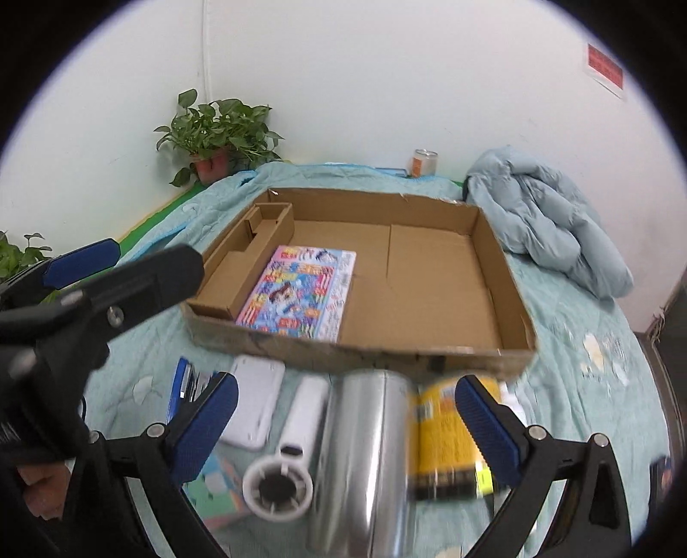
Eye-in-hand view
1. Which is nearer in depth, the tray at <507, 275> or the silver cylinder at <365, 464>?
silver cylinder
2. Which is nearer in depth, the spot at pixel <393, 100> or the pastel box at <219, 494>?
pastel box at <219, 494>
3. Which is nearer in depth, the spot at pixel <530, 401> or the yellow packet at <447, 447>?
yellow packet at <447, 447>
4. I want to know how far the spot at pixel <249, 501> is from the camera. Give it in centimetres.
15.5
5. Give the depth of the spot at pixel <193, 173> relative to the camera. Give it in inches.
35.9
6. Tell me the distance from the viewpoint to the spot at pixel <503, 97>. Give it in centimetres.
63.6
